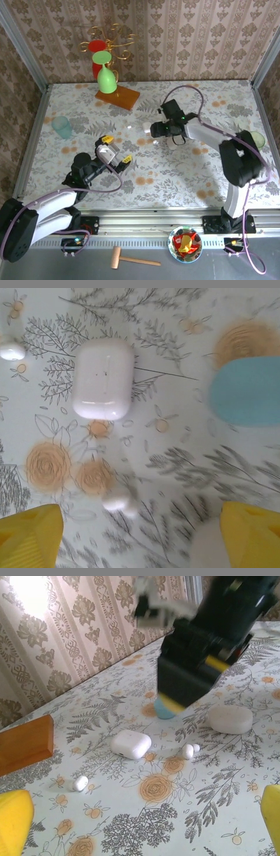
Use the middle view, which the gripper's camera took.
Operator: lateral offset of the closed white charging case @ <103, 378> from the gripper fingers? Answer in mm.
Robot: Left: 25 millimetres.
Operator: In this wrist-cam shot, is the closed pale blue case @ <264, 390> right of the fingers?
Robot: Yes.
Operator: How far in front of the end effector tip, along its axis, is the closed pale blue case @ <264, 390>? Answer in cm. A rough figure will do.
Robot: 6 centimetres.
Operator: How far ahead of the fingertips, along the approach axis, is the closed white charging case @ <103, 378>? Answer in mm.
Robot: 87 millimetres.
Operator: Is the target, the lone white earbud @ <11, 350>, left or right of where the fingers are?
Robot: Left.
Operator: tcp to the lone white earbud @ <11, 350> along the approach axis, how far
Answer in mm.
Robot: 128 millimetres.
